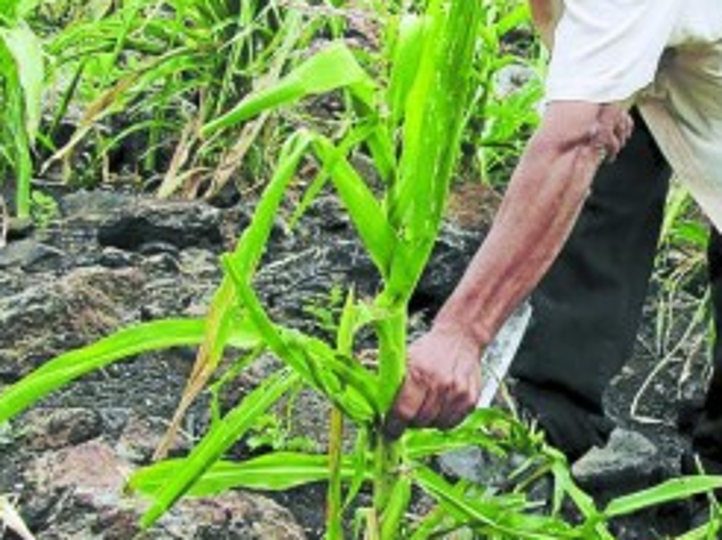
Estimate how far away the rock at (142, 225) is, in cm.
271.3
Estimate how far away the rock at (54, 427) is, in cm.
201.4
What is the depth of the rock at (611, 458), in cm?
237.3
